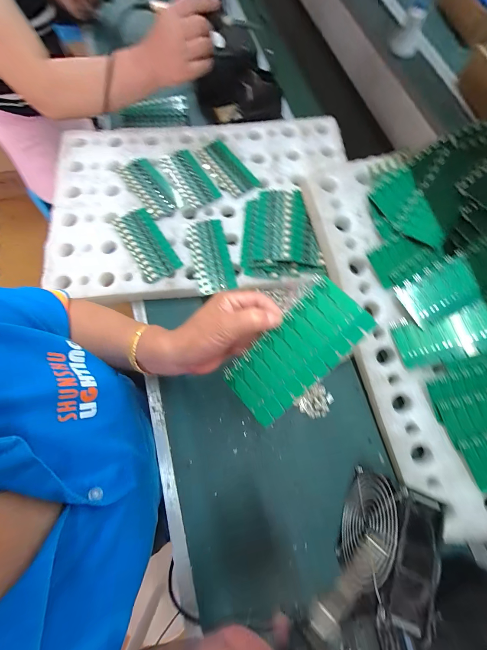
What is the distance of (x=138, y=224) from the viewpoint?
1.453 feet

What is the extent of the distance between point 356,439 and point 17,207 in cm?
186.8

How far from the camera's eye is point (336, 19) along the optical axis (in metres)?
0.726

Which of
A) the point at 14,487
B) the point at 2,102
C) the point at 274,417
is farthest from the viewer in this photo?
the point at 2,102

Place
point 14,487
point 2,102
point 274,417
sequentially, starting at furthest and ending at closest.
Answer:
point 2,102, point 274,417, point 14,487

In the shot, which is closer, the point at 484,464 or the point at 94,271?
the point at 484,464

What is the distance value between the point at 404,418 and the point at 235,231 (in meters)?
0.396

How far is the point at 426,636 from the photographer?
0.224 meters

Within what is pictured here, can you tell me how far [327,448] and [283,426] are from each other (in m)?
0.070

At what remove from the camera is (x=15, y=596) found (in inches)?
5.84

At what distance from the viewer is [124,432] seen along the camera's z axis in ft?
0.890

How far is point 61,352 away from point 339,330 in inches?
10.29

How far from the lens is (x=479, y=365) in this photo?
0.327 meters

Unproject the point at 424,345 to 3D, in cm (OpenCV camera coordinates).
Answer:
(25.0, 2.8, 34.8)

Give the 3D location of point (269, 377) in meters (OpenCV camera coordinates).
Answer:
(0.025, 0.050, 0.240)

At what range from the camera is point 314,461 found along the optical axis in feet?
1.225

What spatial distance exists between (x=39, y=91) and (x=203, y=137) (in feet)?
1.060

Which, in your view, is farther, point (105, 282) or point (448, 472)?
point (105, 282)

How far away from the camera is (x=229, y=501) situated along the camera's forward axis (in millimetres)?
354

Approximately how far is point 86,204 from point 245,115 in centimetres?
39.0

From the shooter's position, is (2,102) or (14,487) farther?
(2,102)

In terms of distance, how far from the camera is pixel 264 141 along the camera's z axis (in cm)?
51.7

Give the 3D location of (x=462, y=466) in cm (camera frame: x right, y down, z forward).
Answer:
(28.2, 18.2, 32.4)
